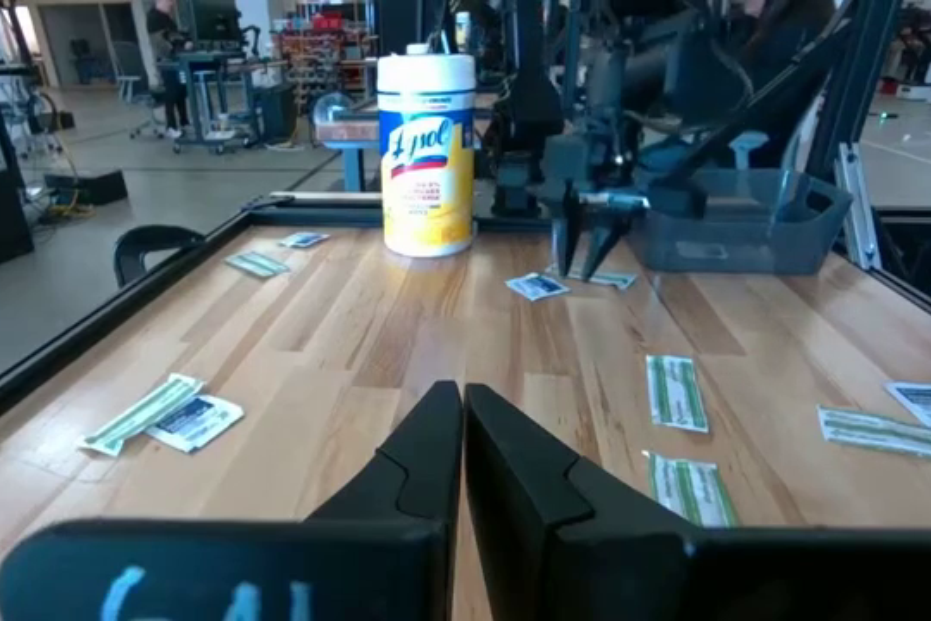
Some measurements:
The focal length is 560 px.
If the hand keeps moving straight where it points, how far until the fingertips are level with the narrow pale greenish strip packet seen at (687, 489)? Answer in inches. -> 6 inches
Work out how far left or right the narrow pale greenish strip packet seen at (687, 489) is from the claw. Answer in inches. -> 6 inches right
In this camera frame, is the narrow pale greenish strip packet seen at (687, 489) above or below where the gripper is pointing, i.e. should it move up or down? -> Down
